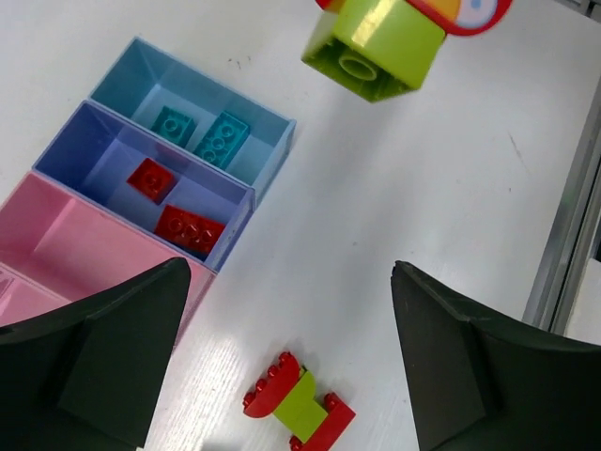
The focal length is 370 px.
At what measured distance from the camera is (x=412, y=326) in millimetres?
119

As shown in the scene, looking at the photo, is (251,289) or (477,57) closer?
(251,289)

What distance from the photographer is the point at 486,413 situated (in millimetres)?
71

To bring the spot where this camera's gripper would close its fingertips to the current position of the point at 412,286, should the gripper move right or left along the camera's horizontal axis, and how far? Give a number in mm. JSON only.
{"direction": "right", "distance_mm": 42}

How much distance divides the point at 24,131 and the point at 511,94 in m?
0.548

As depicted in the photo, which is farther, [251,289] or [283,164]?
[283,164]

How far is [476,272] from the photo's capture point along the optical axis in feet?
1.293

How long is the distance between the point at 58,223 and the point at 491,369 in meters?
0.395

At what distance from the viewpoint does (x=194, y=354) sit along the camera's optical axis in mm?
347

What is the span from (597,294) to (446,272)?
0.560 ft

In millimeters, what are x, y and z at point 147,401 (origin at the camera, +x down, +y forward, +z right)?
(53, 113, -47)

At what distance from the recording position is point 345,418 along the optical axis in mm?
321

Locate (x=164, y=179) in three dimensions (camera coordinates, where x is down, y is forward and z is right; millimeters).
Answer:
(-48, 357, -132)

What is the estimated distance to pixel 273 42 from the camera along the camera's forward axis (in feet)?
1.394

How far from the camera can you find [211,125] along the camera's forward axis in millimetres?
366

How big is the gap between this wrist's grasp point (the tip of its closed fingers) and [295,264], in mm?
226

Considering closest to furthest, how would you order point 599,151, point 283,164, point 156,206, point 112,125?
point 112,125
point 156,206
point 283,164
point 599,151

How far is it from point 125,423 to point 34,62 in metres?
0.439

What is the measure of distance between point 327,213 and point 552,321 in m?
0.268

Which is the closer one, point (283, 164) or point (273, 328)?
point (273, 328)

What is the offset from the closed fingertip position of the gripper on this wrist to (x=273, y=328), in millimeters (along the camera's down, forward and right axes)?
(80, 210, -20)

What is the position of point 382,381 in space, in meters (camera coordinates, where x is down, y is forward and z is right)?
(0.150, 0.361, 0.081)

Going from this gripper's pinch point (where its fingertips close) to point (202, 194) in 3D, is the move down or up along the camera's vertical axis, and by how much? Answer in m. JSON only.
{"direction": "up", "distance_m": 0.052}

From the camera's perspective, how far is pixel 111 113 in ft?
1.029

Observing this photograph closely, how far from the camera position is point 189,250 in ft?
1.123

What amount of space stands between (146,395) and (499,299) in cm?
38.1

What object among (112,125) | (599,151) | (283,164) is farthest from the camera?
(599,151)
